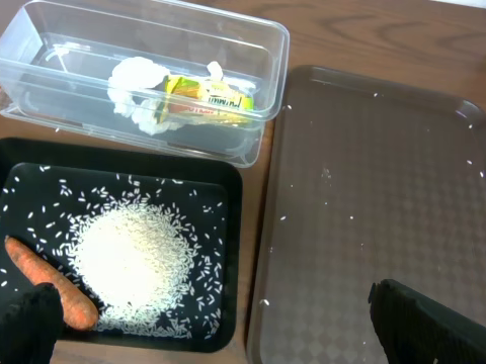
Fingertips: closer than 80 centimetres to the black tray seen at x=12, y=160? yes
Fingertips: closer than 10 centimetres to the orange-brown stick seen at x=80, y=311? no
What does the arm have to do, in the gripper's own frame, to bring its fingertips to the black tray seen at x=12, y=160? left: 22.7 centimetres, down: 6.8 centimetres and forward: 27.0 centimetres
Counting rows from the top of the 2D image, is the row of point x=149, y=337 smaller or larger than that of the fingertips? larger
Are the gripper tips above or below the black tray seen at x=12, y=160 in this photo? below
